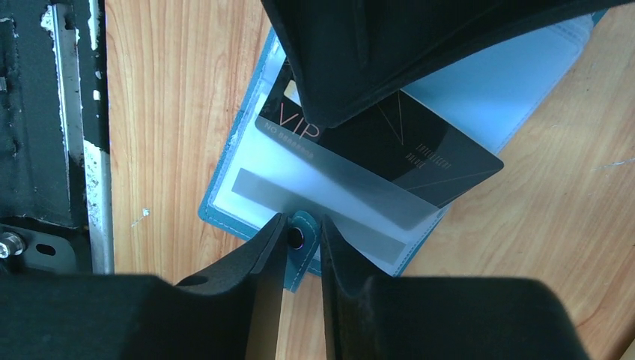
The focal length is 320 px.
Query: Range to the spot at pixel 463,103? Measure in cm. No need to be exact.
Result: 12 centimeters.
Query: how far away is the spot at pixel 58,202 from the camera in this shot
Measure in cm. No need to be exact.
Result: 17 centimeters.
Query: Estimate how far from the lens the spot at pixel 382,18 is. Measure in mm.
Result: 79 millimeters.
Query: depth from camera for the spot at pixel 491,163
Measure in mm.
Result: 117 millimeters.
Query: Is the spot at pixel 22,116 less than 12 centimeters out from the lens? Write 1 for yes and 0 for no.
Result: 0
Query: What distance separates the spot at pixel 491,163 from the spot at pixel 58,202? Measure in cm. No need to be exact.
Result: 21 centimeters.
